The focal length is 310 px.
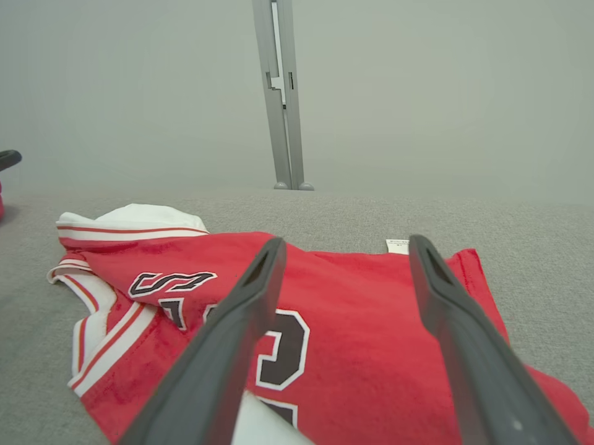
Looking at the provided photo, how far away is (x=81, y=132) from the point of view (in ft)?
2.827

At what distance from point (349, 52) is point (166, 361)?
0.638m

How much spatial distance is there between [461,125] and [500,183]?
0.599 ft

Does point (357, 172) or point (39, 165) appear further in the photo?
point (39, 165)

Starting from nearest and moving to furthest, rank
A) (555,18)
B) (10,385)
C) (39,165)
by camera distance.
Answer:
(10,385) → (555,18) → (39,165)

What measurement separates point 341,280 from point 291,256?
4.9cm

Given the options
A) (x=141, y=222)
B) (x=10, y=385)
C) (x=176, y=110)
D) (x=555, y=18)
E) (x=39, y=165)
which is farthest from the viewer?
(x=39, y=165)

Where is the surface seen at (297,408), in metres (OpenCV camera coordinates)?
(0.000, 0.101, 0.165)

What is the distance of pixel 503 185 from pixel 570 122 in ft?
0.620

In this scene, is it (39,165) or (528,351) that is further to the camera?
(39,165)

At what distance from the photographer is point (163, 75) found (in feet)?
2.413

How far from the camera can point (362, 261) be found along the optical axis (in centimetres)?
28.3

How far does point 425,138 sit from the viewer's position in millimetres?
674

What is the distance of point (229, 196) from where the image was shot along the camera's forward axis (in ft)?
1.487

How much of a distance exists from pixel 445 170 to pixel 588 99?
1.055 feet

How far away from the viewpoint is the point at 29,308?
284mm

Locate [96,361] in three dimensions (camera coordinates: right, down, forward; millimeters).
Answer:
(-128, 90, 209)

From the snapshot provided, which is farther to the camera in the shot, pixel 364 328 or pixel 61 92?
pixel 61 92

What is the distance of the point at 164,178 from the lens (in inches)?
34.82

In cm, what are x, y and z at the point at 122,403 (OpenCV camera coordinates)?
(-10.8, 11.2, 19.9)

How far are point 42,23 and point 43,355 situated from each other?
84.1 centimetres

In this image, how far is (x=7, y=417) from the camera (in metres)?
0.205

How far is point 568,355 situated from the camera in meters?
0.188
